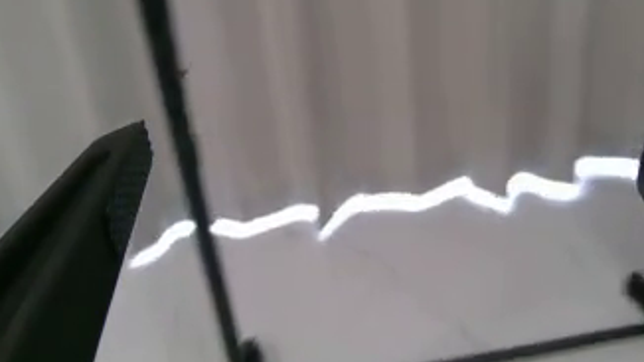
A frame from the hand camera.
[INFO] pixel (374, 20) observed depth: 4.4 ft
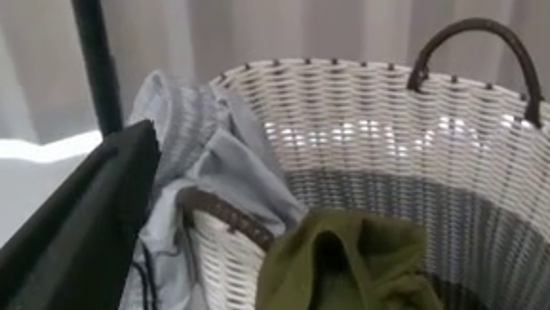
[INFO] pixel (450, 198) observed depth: 2.3 ft
